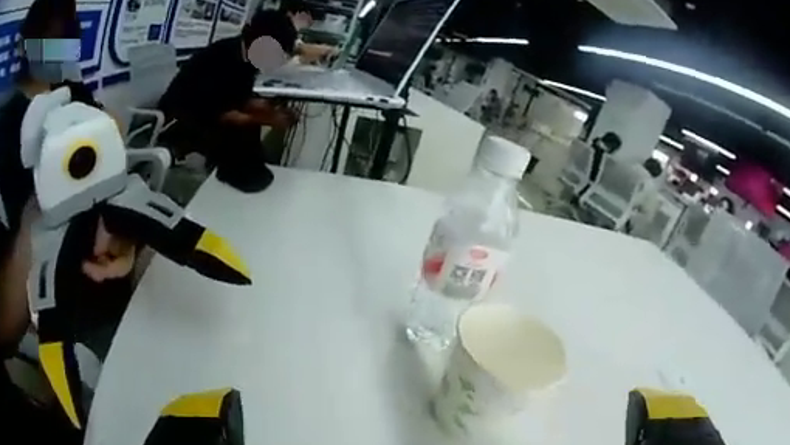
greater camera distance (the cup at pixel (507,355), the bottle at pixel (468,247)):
The bottle
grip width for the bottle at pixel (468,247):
5.5 centimetres
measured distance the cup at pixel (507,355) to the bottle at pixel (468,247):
7.6 centimetres
